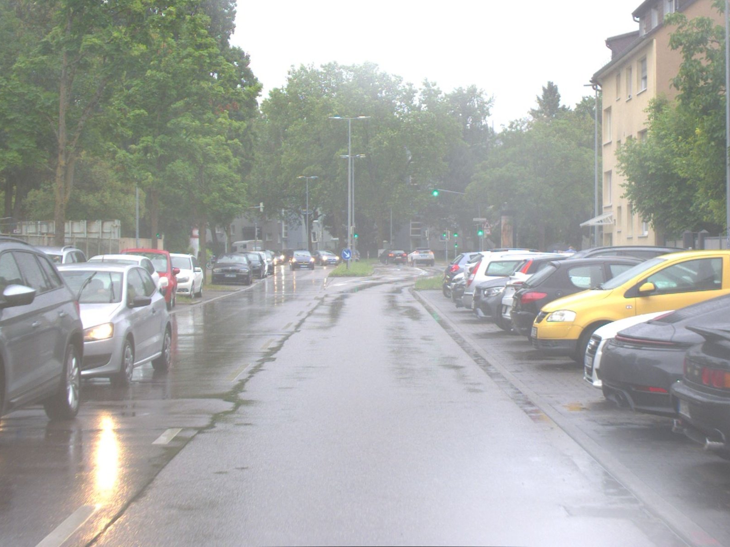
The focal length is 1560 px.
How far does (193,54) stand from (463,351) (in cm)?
2472

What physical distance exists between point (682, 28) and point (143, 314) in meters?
40.0

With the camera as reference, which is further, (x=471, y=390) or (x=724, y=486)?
(x=471, y=390)

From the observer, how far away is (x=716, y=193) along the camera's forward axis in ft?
148

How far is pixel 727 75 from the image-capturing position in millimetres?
43874

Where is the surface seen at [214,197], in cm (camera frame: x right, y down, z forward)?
(-579, -291, 6005)

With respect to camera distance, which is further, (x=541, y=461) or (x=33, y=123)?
(x=33, y=123)

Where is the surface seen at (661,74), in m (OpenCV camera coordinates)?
(10.61, -7.09, 55.81)

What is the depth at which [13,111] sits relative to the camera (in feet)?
106

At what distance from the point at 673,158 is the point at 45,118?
25374 millimetres

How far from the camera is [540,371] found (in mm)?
19894

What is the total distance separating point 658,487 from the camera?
10.2 metres

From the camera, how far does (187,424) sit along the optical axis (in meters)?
13.6

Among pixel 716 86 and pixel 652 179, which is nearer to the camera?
pixel 716 86

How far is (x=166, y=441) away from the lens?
41.1 ft

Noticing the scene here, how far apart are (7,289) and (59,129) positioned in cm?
2242

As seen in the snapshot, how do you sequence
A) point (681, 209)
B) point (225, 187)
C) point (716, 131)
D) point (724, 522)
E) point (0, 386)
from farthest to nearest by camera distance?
point (225, 187) → point (681, 209) → point (716, 131) → point (0, 386) → point (724, 522)

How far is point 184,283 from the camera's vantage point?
40981mm

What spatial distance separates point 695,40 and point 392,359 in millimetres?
25816

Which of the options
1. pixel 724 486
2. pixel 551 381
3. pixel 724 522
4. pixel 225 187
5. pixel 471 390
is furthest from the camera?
pixel 225 187

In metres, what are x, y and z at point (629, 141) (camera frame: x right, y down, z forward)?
(10.74, -5.35, 63.33)

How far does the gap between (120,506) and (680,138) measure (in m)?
43.5

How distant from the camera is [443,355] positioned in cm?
2282
